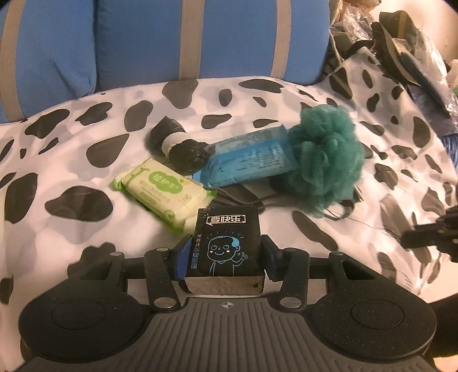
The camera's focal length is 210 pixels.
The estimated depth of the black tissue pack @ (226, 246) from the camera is 13 cm.
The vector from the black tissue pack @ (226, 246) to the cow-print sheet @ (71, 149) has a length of 25 cm.
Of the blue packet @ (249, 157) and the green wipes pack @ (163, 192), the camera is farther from the blue packet.
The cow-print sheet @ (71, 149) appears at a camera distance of 23 cm.
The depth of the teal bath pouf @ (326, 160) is 20 cm.
